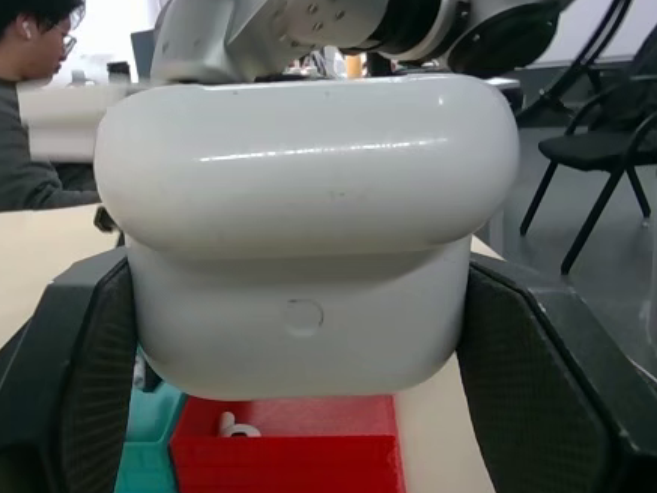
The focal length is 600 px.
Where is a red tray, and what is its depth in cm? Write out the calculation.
Position in the image: (272, 486)
Opposite edges: (175, 463), (400, 463)
Apparent span = 400 − 175 = 225 px
Actual span ≈ 8.1 cm
Distance from the camera = focal length × actual span / apparent span = 600 × 8.1 / 225 = 21.6 cm
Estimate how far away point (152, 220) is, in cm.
7.8
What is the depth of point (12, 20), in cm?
103.7
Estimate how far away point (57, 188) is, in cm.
98.7
